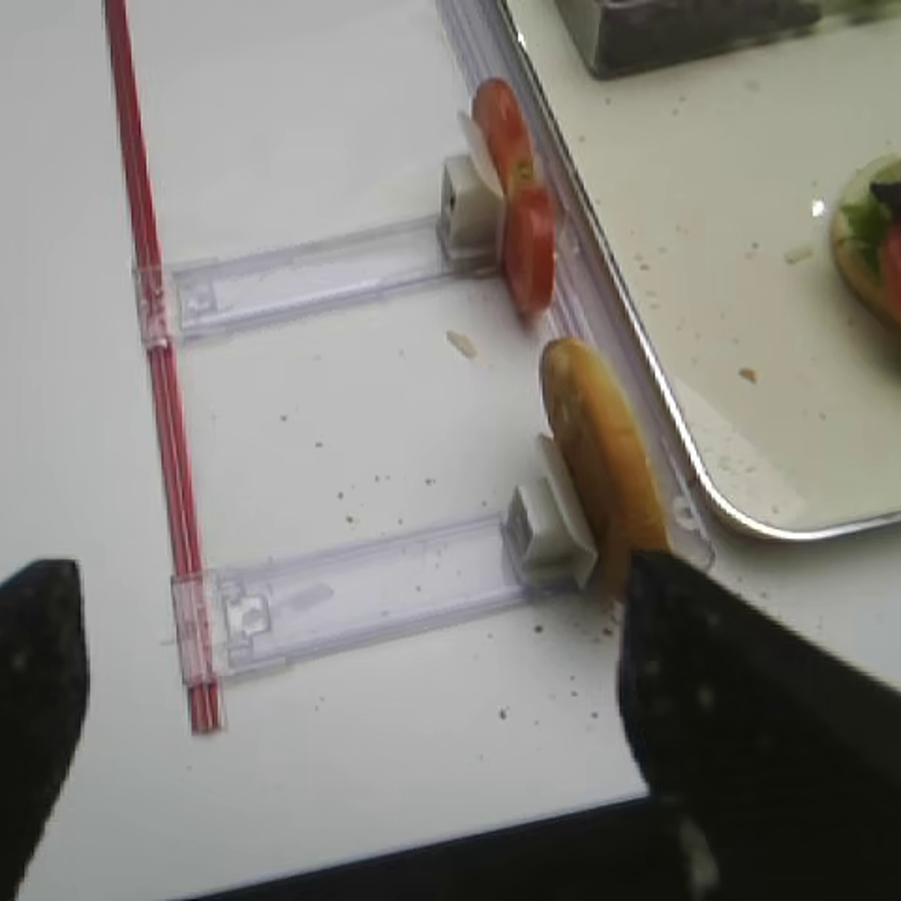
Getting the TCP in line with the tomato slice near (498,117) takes six centimetres right and four centimetres up.
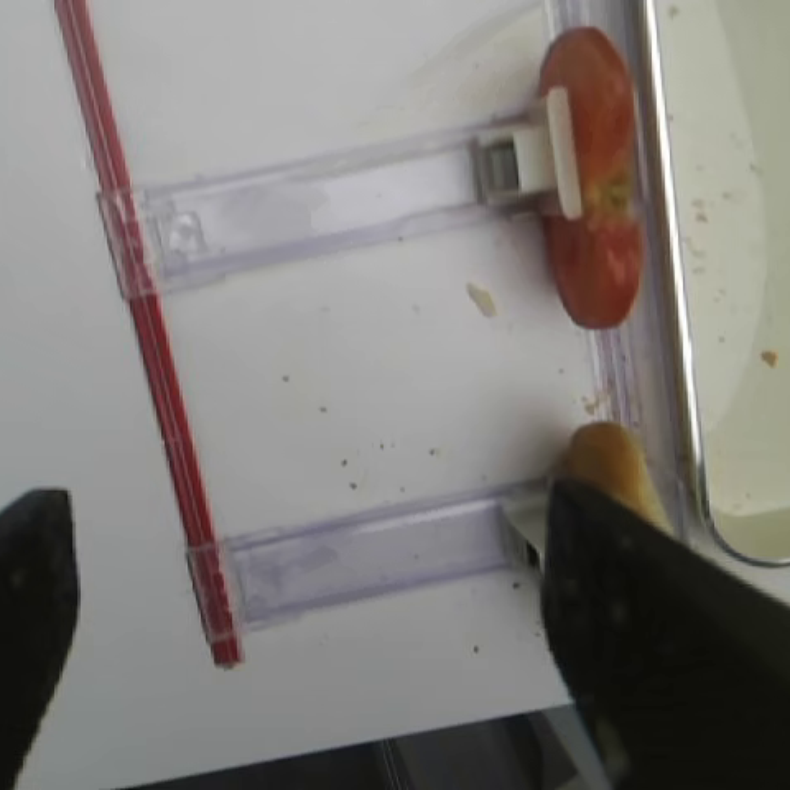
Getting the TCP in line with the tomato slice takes nine centimetres right and one centimetre up.
